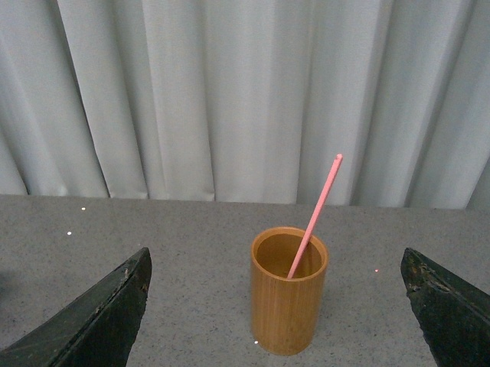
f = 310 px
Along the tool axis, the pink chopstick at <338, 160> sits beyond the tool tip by 9 in.
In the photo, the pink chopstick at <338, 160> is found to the right of the gripper.
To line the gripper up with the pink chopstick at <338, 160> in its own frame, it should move 4 in to the right and 3 in down.
